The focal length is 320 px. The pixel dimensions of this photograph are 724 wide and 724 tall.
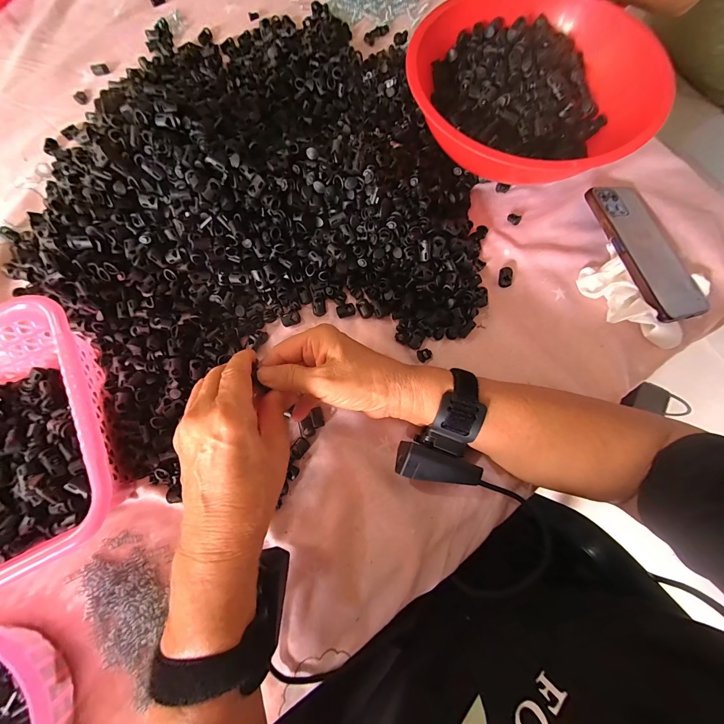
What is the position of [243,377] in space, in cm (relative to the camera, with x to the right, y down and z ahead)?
(-8.7, 1.1, 23.2)

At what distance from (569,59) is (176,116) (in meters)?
0.414

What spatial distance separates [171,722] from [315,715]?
20.3cm

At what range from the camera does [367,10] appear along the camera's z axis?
44.8 centimetres

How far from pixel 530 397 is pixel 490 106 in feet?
0.999

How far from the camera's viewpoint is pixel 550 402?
25.8 centimetres

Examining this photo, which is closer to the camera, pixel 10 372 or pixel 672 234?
pixel 10 372

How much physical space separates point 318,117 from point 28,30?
1.545 ft

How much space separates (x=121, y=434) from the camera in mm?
302

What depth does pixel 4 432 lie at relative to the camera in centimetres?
29.5

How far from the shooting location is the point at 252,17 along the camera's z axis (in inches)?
17.74

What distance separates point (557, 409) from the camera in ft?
0.829

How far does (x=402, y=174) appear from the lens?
0.324 m

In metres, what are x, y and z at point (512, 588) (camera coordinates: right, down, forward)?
(0.137, 0.206, 0.287)

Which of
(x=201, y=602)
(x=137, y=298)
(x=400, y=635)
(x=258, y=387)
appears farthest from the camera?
(x=137, y=298)

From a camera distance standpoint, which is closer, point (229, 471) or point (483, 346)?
point (229, 471)

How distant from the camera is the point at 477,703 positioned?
0.217 m

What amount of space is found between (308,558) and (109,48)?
0.713m

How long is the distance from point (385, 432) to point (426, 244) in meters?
0.189

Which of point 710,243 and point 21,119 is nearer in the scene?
point 710,243

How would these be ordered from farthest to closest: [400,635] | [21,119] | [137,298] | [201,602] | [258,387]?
1. [21,119]
2. [137,298]
3. [400,635]
4. [258,387]
5. [201,602]

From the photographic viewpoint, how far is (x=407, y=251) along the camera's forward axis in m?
0.317

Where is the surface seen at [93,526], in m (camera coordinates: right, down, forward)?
(-0.194, 0.119, 0.228)
